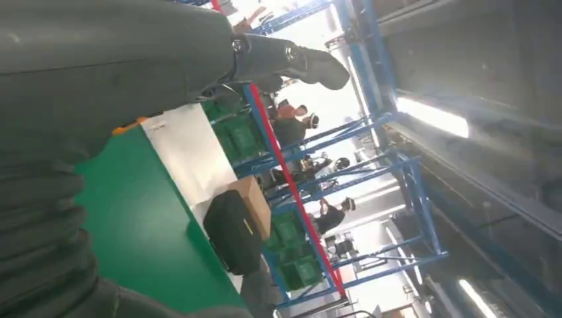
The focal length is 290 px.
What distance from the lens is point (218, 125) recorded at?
2302 millimetres

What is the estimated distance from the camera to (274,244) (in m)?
2.77
